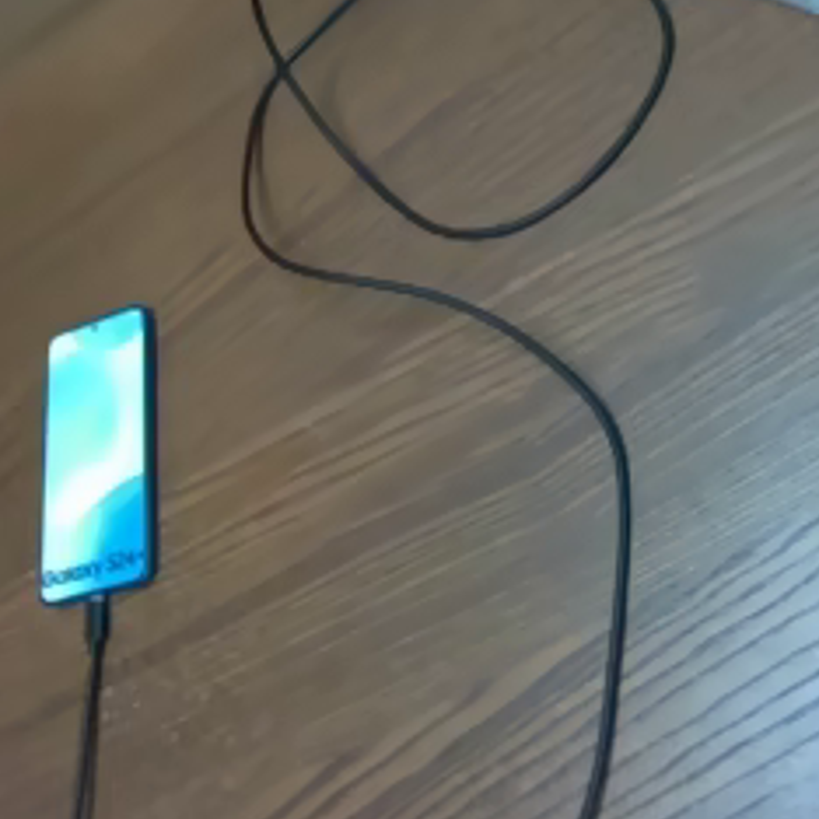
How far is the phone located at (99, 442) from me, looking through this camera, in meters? 0.631 meters
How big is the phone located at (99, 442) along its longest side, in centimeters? 15.5 centimeters
